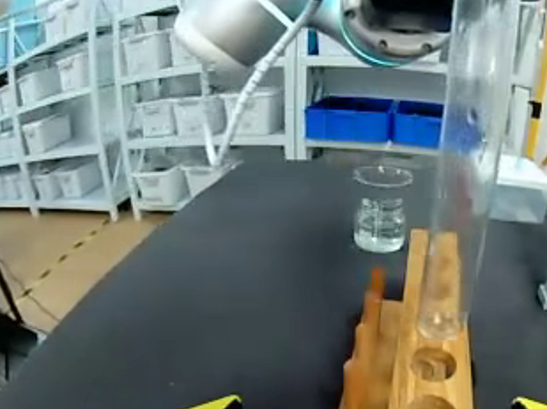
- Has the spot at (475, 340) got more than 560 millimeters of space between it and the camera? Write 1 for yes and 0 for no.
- 0
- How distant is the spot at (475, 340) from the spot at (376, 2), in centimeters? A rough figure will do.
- 26 centimeters
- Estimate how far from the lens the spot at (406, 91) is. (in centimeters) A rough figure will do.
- 214 centimeters
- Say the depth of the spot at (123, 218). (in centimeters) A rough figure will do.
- 260 centimeters
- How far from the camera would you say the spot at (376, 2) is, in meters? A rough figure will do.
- 0.17 meters
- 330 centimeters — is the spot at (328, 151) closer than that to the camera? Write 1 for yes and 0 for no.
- 1
